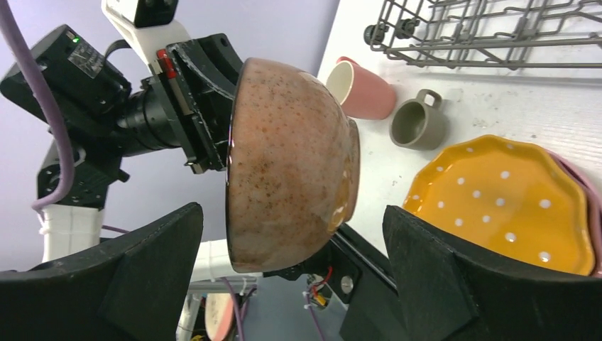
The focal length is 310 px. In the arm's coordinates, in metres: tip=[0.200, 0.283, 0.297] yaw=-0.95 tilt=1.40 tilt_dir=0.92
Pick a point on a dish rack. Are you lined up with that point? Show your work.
Dish rack: pixel (452, 33)
Where the gripper would land, going straight down: (292, 207)
Gap right in the picture ≈ -0.058 m, ignoring height (the point only appears right of the landing spot because of the viewpoint)
Gap up in the picture ≈ 0.300 m
Picture right, in the arm's axes = (cos(yaw), sin(yaw)) = (cos(-0.95), sin(-0.95)) = (0.582, -0.813)
Picture up, in the arm's axes = (-sin(yaw), cos(yaw)) = (0.813, 0.582)
Move = gap right * picture right + gap up * picture up = -0.058 * (0.582, -0.813) + 0.300 * (0.813, 0.582) = (0.210, 0.222) m
Goal = tip + move = (0.200, 0.283) + (0.210, 0.222) = (0.410, 0.505) m
Length of the move = sqrt(0.210^2 + 0.222^2) = 0.306 m
Lined up (within 0.02 m)? 0.306 >= 0.02, so no
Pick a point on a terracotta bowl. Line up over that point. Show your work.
Terracotta bowl: pixel (293, 148)
Where the gripper would land, going straight down: (292, 207)
Gap right in the picture ≈ 0.017 m
Gap up in the picture ≈ 0.022 m
Picture right, in the arm's axes = (cos(yaw), sin(yaw)) = (cos(-0.95), sin(-0.95)) = (0.582, -0.813)
Picture up, in the arm's axes = (-sin(yaw), cos(yaw)) = (0.813, 0.582)
Move = gap right * picture right + gap up * picture up = 0.017 * (0.582, -0.813) + 0.022 * (0.813, 0.582) = (0.028, -0.001) m
Goal = tip + move = (0.200, 0.283) + (0.028, -0.001) = (0.228, 0.282) m
Length of the move = sqrt(0.028^2 + (-0.001)^2) = 0.028 m
Already lined up (within 0.02 m)? 0.028 >= 0.02, so no
